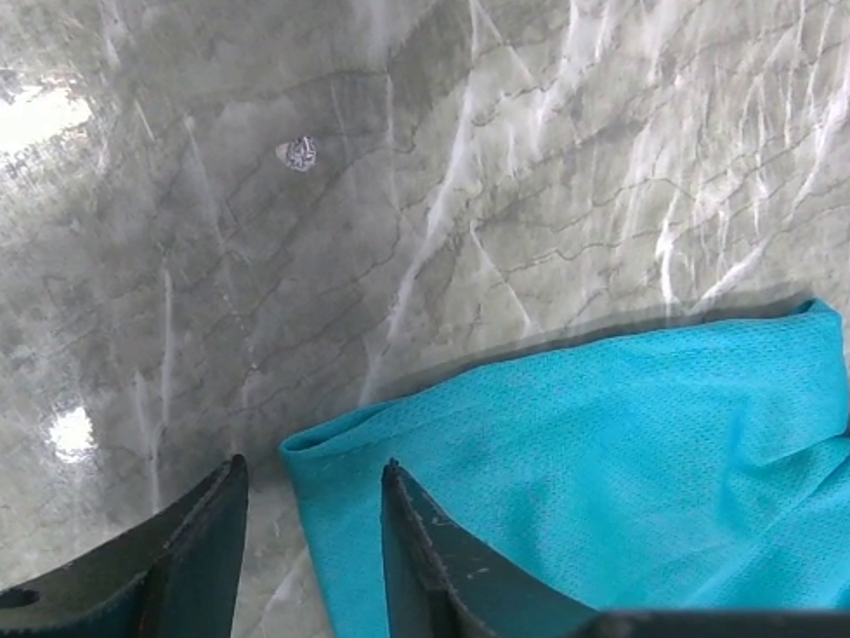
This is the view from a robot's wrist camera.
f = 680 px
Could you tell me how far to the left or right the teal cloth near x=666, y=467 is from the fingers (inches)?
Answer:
3.5 to the right
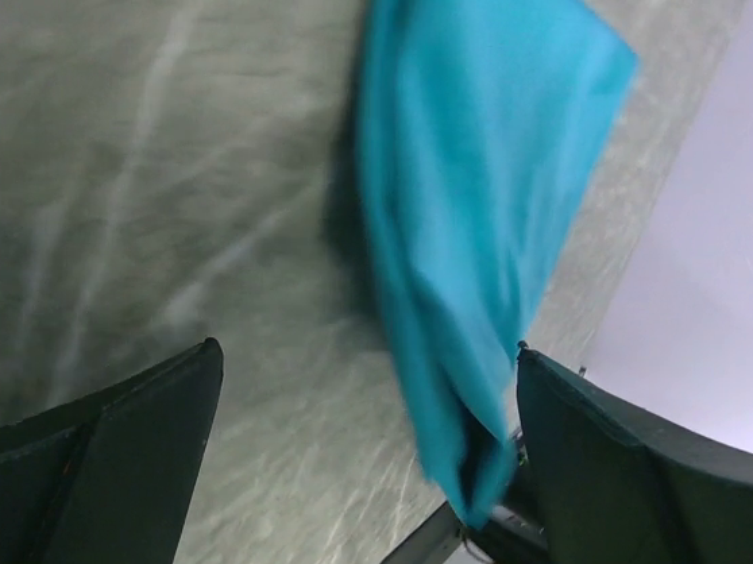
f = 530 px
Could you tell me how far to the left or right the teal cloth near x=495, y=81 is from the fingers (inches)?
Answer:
1.8 to the right
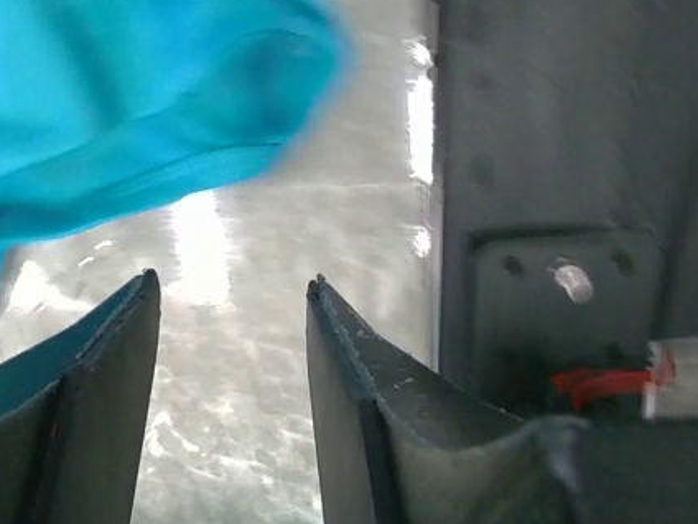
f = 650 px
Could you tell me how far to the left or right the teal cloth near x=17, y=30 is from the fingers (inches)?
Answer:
3.1 to the left
